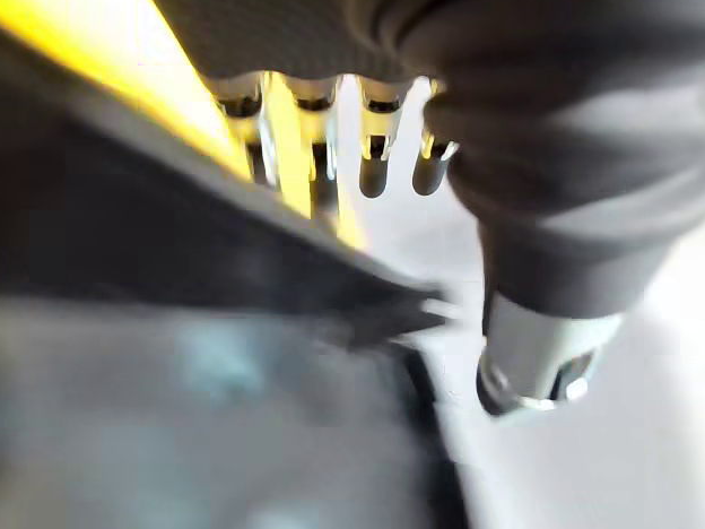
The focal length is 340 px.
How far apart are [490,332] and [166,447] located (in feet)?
0.333

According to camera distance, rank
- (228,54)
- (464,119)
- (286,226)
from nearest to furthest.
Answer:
(464,119) → (228,54) → (286,226)

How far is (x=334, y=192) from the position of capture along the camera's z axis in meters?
0.149

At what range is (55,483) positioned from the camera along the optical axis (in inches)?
3.44

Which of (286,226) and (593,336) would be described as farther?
(286,226)

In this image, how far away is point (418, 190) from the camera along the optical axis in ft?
0.493

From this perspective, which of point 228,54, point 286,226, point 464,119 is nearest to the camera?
point 464,119

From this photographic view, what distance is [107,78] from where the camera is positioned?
4.42 inches

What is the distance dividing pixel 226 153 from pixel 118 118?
3.56 inches

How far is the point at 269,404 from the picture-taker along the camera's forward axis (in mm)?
144

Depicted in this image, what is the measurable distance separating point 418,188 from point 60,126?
0.118 metres

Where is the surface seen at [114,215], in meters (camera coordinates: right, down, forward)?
(-0.062, -0.013, 0.092)

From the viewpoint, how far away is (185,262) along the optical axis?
114mm

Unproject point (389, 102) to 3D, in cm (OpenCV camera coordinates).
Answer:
(1.2, -5.2, 11.0)

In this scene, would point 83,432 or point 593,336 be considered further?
point 83,432

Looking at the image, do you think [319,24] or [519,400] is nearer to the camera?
[319,24]

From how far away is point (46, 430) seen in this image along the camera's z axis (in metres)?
0.092

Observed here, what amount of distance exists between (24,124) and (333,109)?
0.083 metres

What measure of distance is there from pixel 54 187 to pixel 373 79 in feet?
0.261

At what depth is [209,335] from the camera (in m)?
0.136

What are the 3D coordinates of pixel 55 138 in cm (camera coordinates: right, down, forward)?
(-6.4, -2.7, 7.6)

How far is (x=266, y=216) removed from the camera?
11.5cm

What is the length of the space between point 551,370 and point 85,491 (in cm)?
12.3
